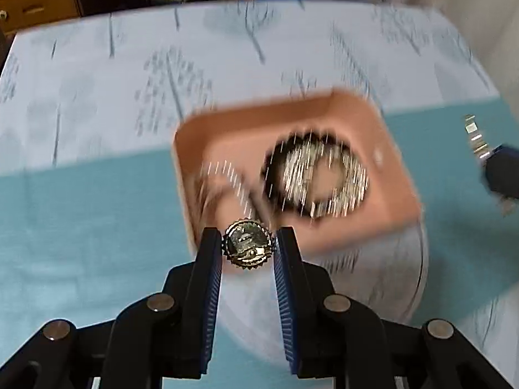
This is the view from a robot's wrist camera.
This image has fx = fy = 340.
**If the pink jewelry box located at column 401, row 184 were dragged vertically to the bottom of the photo, would the bottom-left quarter contain it?**
no

**Swinging the camera left or right: which one points it more at the pink jewelry box located at column 401, row 184?**
right

